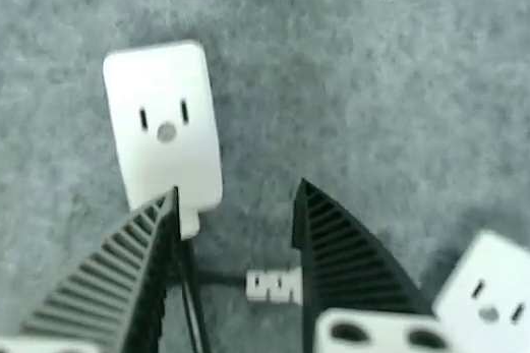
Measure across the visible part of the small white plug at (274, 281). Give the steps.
True size ≈ 1.0 cm
Edge pixels: (274, 270), (274, 302)
Size in pixels = 302 − 270 = 32 px
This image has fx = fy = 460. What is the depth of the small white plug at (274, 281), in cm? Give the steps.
Distance from the camera = focal length × true size ÷ size in pixels = 460 × 1.0 ÷ 32 = 14.4 cm
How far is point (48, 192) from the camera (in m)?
0.145
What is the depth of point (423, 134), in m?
0.172
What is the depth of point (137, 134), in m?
0.129
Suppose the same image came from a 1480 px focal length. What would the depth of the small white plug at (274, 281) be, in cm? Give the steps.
Distance from the camera = focal length × true size ÷ size in pixels = 1480 × 1.0 ÷ 32 = 46.2 cm
